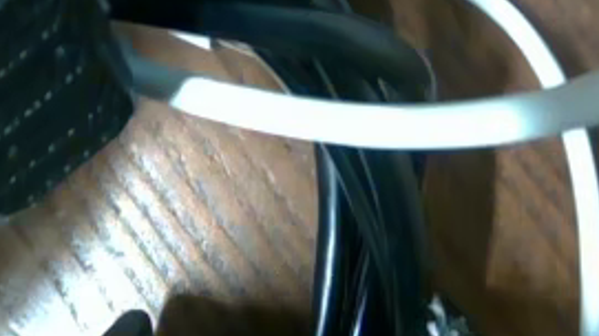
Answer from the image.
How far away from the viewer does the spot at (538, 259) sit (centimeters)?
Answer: about 10.1 centimeters
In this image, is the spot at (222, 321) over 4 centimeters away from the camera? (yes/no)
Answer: yes
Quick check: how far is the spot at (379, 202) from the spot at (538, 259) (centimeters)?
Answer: about 2.7 centimeters
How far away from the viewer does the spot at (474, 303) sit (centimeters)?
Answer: about 10.1 centimeters
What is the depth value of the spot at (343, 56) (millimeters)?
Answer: about 71 millimeters
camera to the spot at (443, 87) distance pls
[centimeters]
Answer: about 10.2 centimeters
